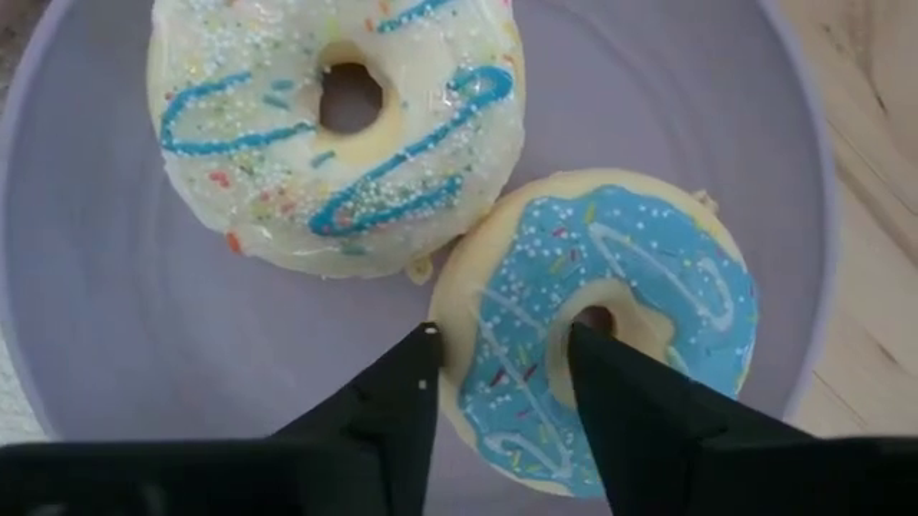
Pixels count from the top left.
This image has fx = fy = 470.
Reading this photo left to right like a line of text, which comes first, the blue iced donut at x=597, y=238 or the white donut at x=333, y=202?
the white donut
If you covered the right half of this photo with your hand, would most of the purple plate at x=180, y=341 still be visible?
yes
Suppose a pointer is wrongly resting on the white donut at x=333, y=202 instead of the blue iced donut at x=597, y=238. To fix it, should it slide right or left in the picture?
right
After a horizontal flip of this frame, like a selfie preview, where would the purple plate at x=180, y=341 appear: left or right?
right
